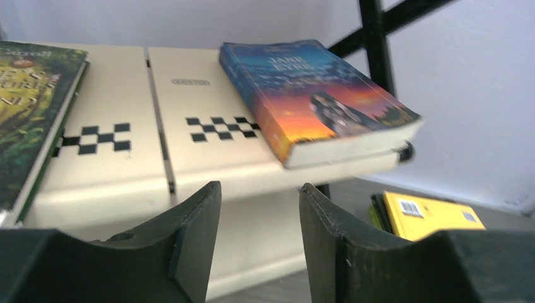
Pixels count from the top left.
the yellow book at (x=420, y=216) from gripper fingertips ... 35.9 centimetres
